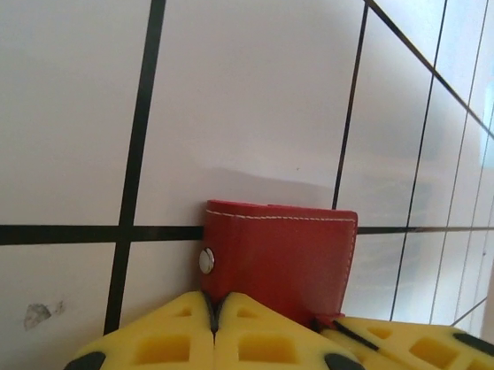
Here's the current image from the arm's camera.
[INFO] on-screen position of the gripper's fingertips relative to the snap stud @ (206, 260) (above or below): below
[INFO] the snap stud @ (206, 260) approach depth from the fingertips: 0.7 cm
